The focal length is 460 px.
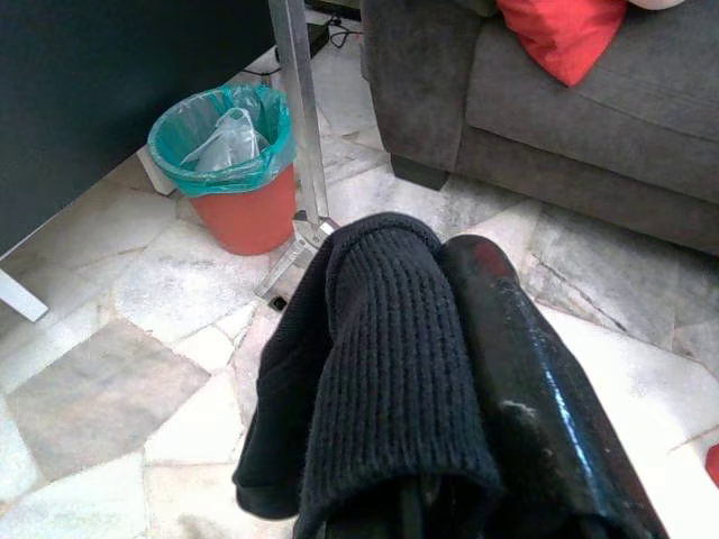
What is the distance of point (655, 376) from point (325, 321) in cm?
90.1

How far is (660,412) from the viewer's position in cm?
76.6

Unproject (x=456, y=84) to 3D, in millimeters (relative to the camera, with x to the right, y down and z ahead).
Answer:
(173, -328, 823)

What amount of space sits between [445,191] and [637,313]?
0.478 m

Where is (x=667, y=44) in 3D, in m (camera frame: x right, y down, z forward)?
(0.429, -0.311, 0.636)

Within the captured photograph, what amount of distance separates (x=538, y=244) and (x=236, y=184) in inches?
25.01

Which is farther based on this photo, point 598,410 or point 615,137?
point 615,137

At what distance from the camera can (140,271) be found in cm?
97.5

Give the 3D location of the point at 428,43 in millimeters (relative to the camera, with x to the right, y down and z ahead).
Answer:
(119, -391, 796)

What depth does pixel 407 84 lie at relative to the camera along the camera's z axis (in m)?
0.883

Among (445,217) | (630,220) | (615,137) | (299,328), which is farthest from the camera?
(445,217)

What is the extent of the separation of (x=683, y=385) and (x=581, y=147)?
0.450 m

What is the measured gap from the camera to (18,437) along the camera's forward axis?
2.548 ft

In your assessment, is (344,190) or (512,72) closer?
(512,72)

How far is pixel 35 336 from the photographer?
35.03 inches

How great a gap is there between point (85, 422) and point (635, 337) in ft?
3.273

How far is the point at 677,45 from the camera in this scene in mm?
633

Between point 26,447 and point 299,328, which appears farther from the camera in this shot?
point 26,447

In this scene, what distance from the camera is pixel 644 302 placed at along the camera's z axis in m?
0.886

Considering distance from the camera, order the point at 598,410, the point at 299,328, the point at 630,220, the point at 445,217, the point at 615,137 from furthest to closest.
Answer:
the point at 445,217 > the point at 630,220 > the point at 615,137 > the point at 299,328 > the point at 598,410

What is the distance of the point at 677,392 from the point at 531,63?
60.7 centimetres

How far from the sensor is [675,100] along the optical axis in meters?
0.649

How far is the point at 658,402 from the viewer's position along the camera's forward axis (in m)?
0.775
